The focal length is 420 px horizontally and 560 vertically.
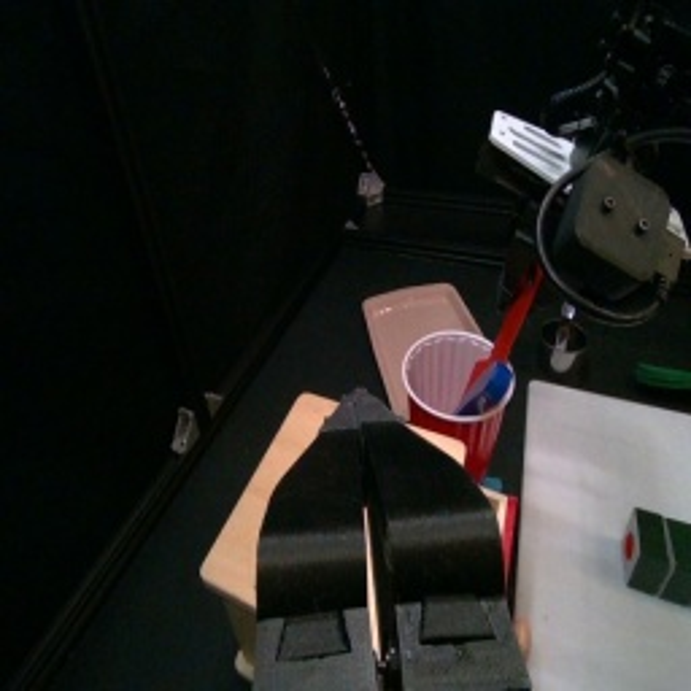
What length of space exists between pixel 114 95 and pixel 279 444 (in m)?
0.23

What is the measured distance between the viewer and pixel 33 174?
0.28m

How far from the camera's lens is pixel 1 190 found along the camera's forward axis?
261 millimetres

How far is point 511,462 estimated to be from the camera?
0.39 metres

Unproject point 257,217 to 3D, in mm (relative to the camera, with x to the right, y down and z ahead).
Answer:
(-110, -119, 506)

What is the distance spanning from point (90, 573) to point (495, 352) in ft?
1.21

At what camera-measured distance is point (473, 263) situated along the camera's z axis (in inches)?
25.39

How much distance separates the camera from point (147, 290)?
370mm

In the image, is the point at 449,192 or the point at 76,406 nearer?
the point at 76,406

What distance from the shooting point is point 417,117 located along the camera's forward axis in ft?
2.45

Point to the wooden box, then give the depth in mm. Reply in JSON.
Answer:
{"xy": [238, 546], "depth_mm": 256}

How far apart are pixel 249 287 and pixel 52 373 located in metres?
0.24

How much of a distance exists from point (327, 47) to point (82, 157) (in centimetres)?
41.4

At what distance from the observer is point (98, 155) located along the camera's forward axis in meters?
0.31

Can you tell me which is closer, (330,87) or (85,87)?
(85,87)

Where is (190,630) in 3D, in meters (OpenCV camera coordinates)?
(-0.122, 0.165, 0.320)

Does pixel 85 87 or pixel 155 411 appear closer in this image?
pixel 85 87

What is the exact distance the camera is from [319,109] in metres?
0.61
